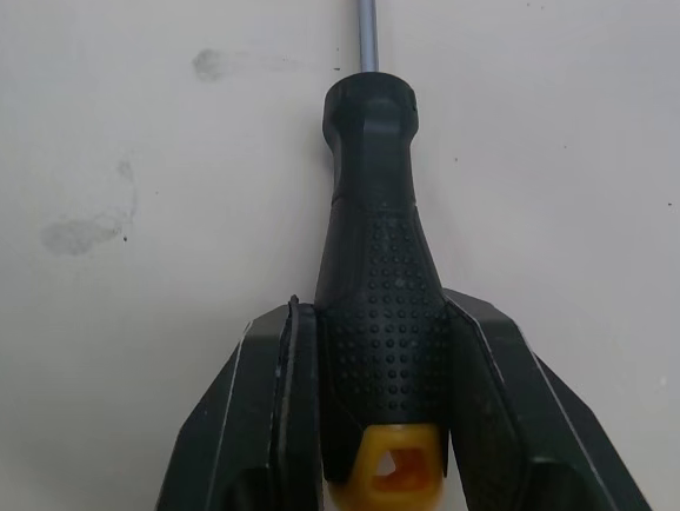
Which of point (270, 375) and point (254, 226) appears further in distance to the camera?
point (254, 226)

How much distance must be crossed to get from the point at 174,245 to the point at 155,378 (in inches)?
1.07

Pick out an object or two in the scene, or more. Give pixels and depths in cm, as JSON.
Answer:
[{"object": "loose screwdriver", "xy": [379, 274], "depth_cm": 8.1}]

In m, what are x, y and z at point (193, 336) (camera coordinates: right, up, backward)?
(-0.029, -0.016, -0.091)

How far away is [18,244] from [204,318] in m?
0.04

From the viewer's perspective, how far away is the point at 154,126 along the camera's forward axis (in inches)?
4.07

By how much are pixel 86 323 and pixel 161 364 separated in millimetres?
18

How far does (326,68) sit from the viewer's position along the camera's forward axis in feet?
0.35

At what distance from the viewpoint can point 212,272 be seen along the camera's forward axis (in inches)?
3.72

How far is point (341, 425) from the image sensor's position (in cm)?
7.7

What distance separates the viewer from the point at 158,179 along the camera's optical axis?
0.10 meters

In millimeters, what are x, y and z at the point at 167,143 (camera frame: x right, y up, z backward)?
(-39, 25, -102)

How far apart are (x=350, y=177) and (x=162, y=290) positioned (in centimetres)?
4.5

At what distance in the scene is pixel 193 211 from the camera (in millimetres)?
98

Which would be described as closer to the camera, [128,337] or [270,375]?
[270,375]

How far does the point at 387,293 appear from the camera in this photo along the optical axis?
80 mm

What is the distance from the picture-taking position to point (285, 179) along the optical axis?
0.10 m

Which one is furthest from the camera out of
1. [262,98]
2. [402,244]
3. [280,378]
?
[262,98]
